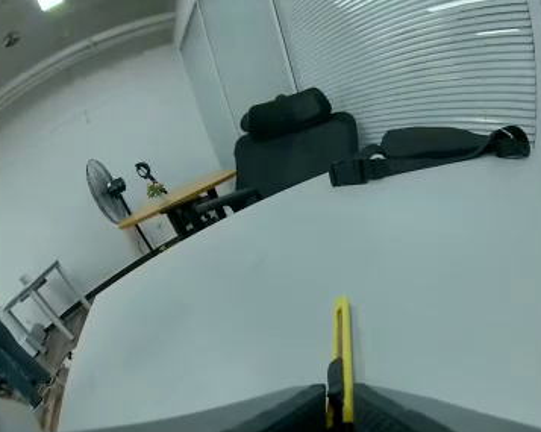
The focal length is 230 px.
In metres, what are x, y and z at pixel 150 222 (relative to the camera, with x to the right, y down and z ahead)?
(-1.603, 0.029, 3.127)

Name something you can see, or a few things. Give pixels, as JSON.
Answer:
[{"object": "utility knife", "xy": [341, 338]}]

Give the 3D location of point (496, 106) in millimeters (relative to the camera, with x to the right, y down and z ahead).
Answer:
(572, -353, 430)

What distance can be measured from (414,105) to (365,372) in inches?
33.66

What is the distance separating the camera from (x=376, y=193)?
1.119 ft

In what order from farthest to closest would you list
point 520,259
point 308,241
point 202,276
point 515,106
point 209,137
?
point 209,137 > point 515,106 > point 202,276 > point 308,241 > point 520,259

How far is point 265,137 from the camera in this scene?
1.018m

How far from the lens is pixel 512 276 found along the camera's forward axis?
0.101 meters

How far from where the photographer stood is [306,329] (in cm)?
14.7

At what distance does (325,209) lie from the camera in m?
0.346

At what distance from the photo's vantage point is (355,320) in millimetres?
136

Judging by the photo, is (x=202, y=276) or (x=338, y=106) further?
(x=338, y=106)

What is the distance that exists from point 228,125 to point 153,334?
90.43 inches

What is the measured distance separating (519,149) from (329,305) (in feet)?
1.764

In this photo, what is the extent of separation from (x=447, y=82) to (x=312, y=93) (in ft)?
1.720

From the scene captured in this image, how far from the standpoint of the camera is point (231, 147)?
247.5 centimetres

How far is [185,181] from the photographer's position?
309.3 centimetres

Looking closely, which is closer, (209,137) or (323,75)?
(323,75)
